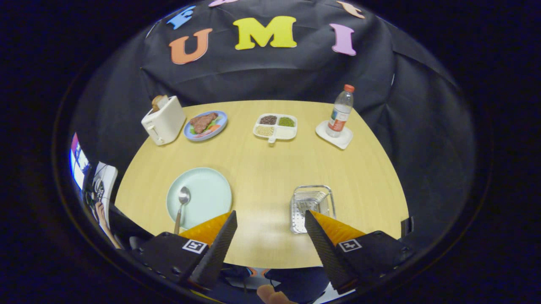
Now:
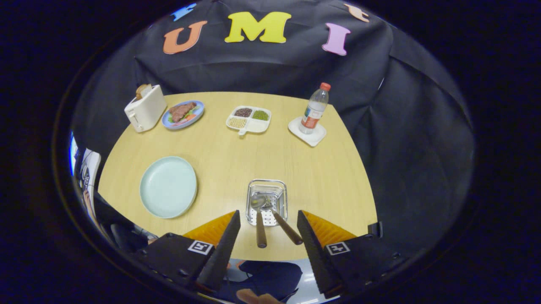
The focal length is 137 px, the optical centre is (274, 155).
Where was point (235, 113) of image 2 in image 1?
[260, 121]
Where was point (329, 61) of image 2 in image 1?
[340, 62]
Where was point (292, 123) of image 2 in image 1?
[319, 127]
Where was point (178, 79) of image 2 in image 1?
[194, 89]
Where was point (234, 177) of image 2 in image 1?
[270, 186]
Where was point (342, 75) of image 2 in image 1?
[355, 76]
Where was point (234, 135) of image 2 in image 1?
[263, 143]
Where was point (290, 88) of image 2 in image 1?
[309, 93]
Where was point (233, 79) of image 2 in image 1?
[251, 87]
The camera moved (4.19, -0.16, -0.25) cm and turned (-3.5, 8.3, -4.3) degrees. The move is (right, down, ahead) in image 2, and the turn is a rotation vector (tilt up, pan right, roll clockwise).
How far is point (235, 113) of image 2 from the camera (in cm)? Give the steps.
Match in image 1: (260, 121)
Lens distortion: too large to triangulate
Depth by eye ≈ 52.4 cm
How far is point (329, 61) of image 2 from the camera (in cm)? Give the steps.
Match in image 1: (340, 62)
Lens distortion: too large to triangulate
Depth by eye ≈ 55.6 cm
